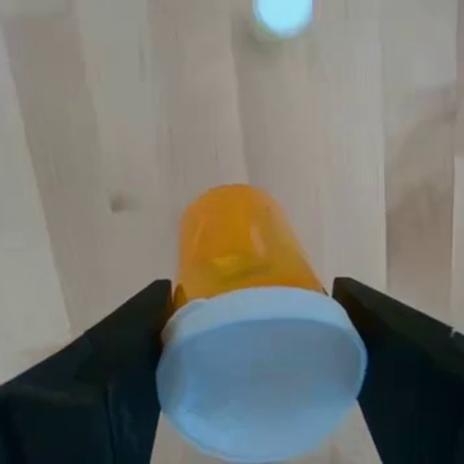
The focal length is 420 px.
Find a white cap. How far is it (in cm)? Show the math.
Position in the image: (262, 369)
Endpoints: (157, 375), (364, 375)
Size in pixels = 364 − 157 = 207 px
Actual size ≈ 4.2 cm
Depth = focal length × actual size / size in pixels = 420 × 4.2 / 207 = 8.5 cm
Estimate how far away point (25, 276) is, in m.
0.30
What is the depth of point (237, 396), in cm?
8.5
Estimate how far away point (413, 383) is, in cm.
6.8
